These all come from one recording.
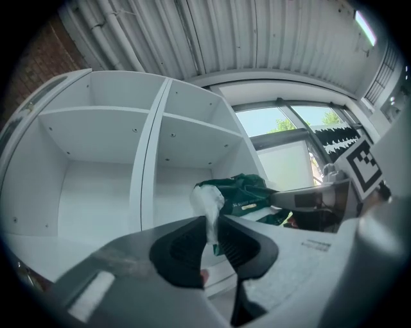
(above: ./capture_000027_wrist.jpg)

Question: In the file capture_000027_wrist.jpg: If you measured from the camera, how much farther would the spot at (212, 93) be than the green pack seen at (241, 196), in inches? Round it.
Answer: 11 inches

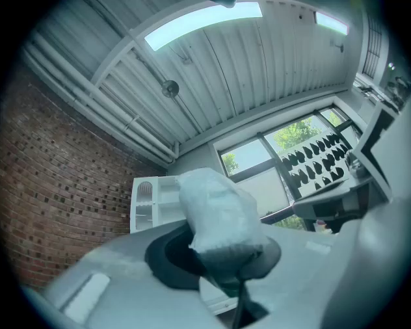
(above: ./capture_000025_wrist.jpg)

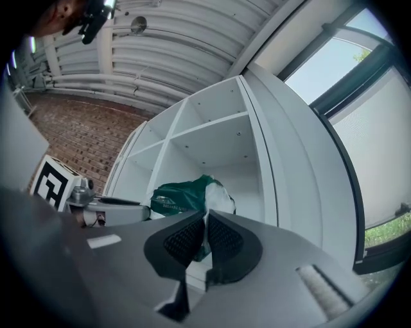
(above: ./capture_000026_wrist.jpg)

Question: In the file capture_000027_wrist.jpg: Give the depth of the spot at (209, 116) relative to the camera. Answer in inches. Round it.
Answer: 21 inches

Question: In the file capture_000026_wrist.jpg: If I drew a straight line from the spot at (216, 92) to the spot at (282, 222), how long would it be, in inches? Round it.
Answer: 21 inches

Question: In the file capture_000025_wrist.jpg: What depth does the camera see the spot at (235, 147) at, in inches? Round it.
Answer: 78 inches

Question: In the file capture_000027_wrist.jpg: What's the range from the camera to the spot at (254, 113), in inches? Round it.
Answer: 46 inches

